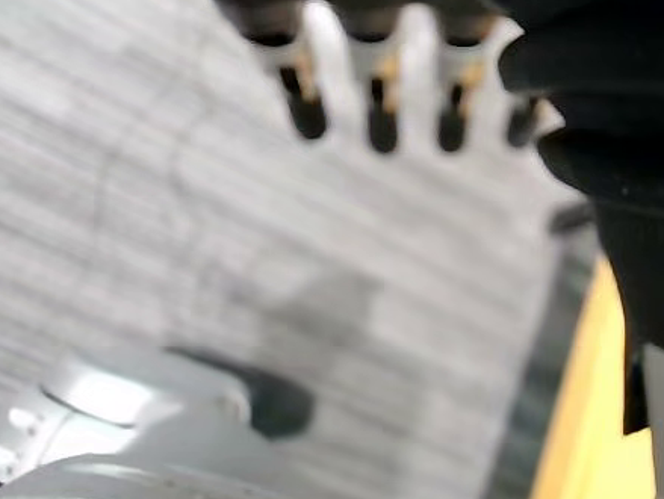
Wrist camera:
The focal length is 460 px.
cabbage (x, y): Can't see any cabbage.
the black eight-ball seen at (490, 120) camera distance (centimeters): No black eight-ball visible.
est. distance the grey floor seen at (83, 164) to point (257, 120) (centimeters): 20.2
